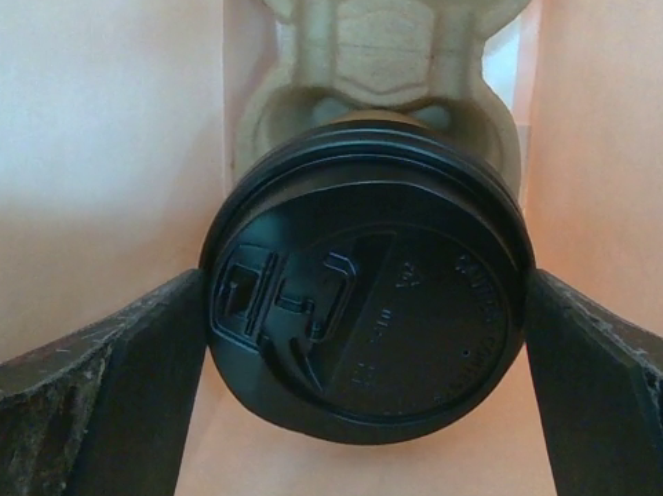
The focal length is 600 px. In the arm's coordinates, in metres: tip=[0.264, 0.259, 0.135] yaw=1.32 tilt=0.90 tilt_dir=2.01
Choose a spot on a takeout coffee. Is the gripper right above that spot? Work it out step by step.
Takeout coffee: pixel (365, 287)
Where the gripper would land: (366, 283)
Offset right in the image ≈ -0.008 m
Offset up in the image ≈ 0.005 m
Image right, in the arm's axes = (cos(yaw), sin(yaw)) = (cos(1.32), sin(1.32)) = (0.248, 0.969)
Image up, in the arm's axes = (-sin(yaw), cos(yaw)) = (-0.969, 0.248)
Move = offset right * image right + offset up * image up = -0.008 * (0.248, 0.969) + 0.005 * (-0.969, 0.248) = (-0.007, -0.007) m
Target = tip + move = (0.264, 0.259) + (-0.007, -0.007) = (0.257, 0.252) m
Distance to move = sqrt((-0.007)^2 + (-0.007)^2) = 0.010 m
Lined up (within 0.02 m)? 0.010 < 0.02, so yes
